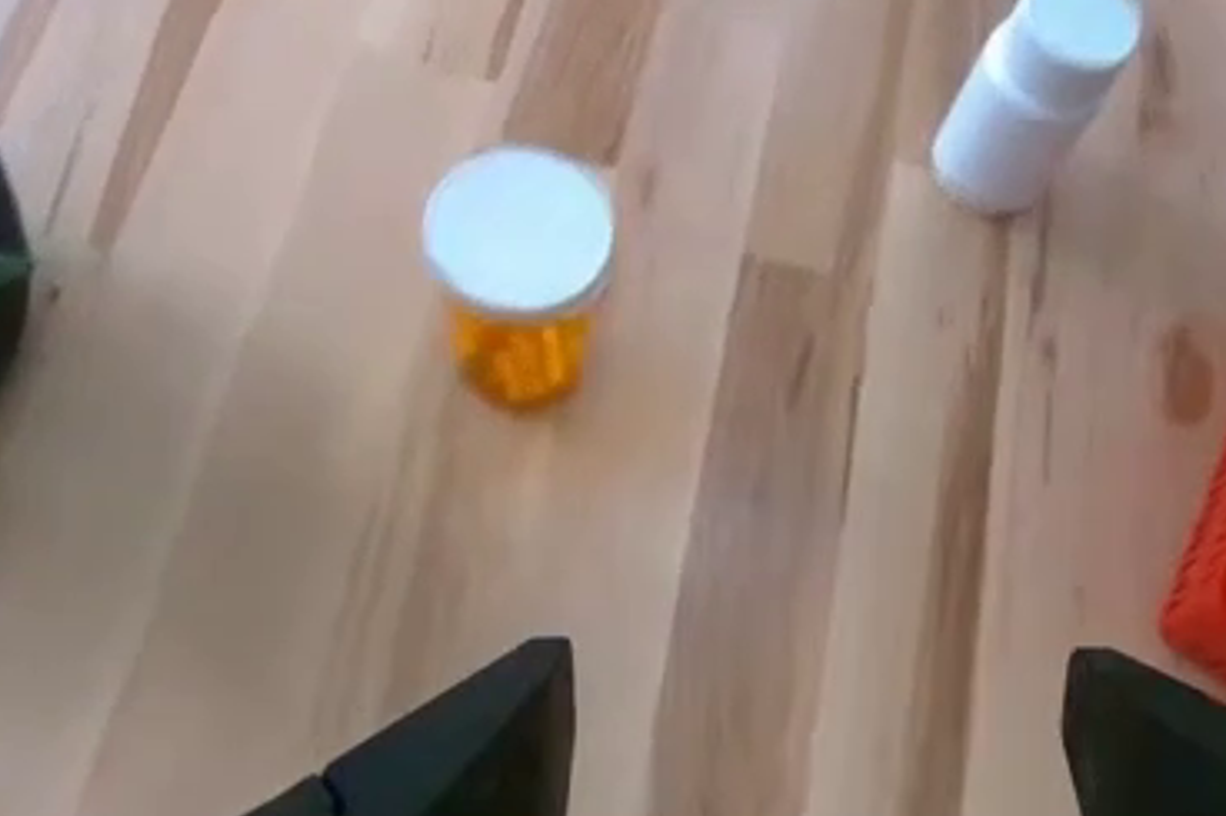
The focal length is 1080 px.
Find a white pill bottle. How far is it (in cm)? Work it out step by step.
Position in the image: (1057, 51)
Edge pixels: (982, 57), (1089, 124)
Span in pixels = sqrt((1089 - 982)^2 + (124 - 57)^2) = 126 px
True span ≈ 3.7 cm
Distance from the camera = focal length * true span / span in pixels = 1080 * 3.7 / 126 = 31.7 cm
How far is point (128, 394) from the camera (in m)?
0.29
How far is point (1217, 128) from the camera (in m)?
0.39
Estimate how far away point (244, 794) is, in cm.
26.6
